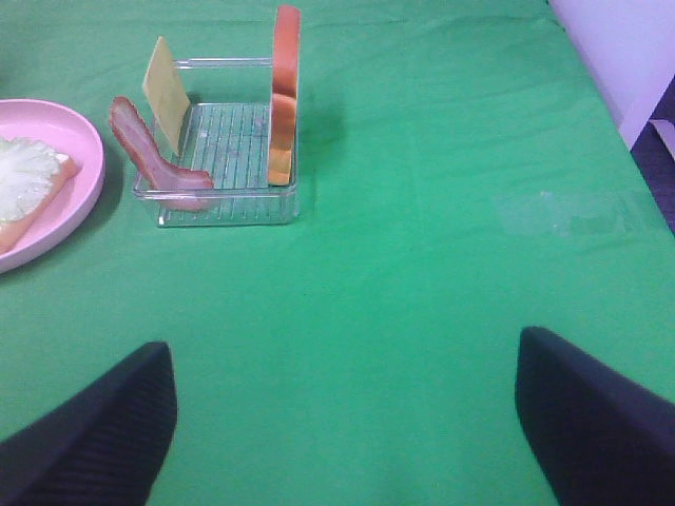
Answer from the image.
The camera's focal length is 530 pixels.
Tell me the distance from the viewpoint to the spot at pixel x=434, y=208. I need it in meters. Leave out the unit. 0.468
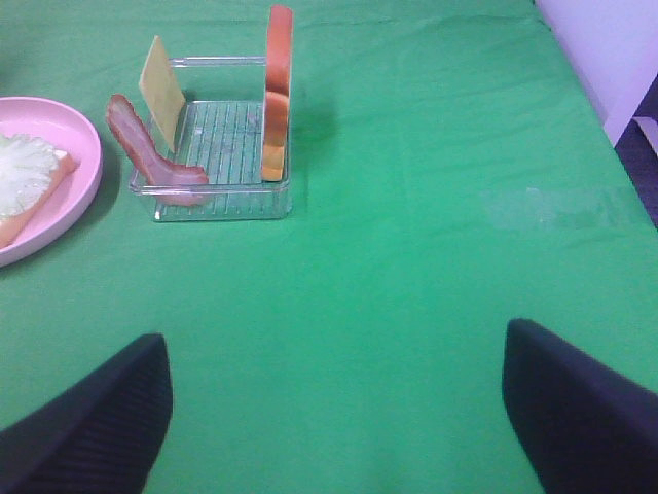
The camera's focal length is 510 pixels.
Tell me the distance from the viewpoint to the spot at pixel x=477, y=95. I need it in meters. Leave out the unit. 0.568
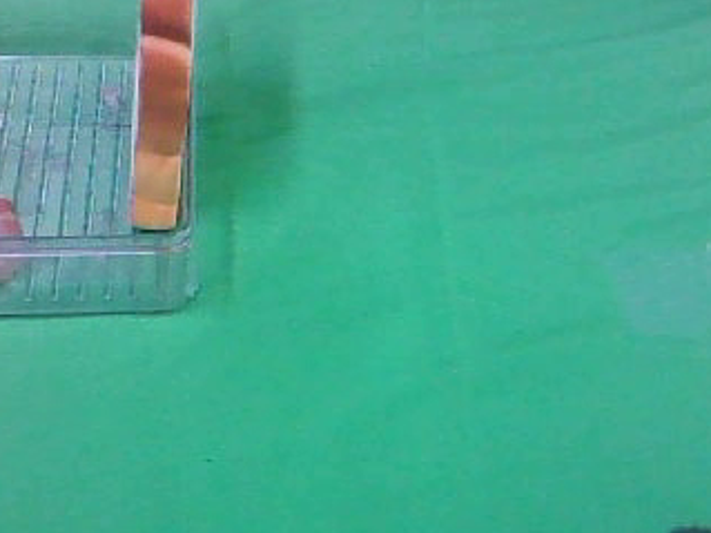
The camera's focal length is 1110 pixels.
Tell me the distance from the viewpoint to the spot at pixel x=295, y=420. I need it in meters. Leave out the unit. 0.417
